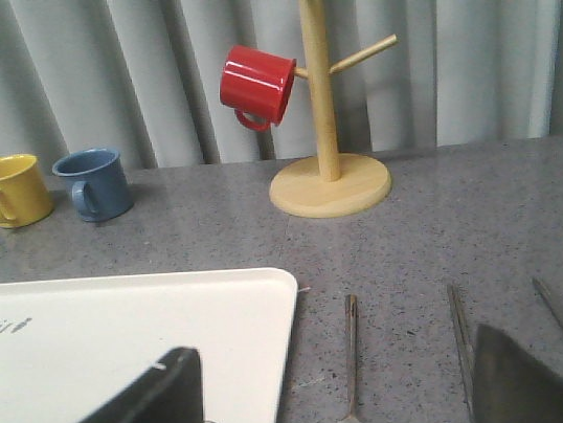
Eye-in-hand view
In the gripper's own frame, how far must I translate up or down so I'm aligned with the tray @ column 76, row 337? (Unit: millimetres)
Down: 161 mm
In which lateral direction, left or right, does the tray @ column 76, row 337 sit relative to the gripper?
Left
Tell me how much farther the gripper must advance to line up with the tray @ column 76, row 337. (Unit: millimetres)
About 283 mm
